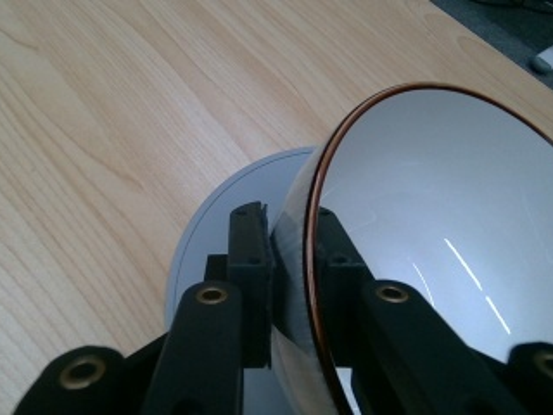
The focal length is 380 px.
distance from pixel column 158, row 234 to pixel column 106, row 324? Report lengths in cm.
4.4cm
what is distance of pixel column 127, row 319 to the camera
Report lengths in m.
0.152m
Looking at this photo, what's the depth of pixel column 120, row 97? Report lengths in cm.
20.1cm
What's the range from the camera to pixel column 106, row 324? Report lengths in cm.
14.9cm
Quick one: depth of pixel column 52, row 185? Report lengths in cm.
17.2cm
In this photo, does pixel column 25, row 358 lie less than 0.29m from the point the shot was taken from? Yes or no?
yes
